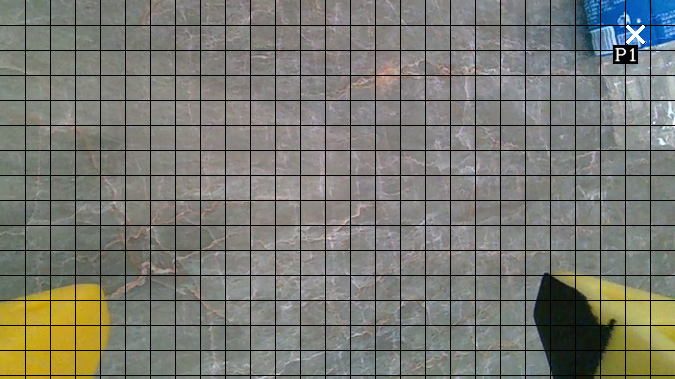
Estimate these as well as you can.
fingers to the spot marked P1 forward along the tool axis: 22.4 centimeters
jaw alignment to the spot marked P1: 21.0 centimeters right, then 0.6 centimeters up
